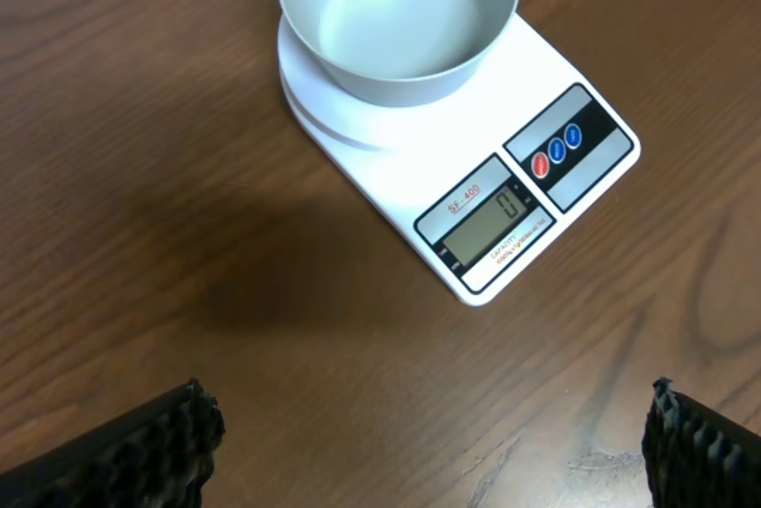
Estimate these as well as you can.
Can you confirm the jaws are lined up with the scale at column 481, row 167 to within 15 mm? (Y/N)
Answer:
N
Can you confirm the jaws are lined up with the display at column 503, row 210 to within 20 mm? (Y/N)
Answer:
N
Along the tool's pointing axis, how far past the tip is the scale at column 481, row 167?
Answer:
7.7 in
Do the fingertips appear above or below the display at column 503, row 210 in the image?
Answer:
below
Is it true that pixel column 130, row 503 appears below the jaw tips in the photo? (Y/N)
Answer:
Y
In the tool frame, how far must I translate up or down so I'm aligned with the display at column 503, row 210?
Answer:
0.9 in down
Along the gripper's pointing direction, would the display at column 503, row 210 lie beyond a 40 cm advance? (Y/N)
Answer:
N
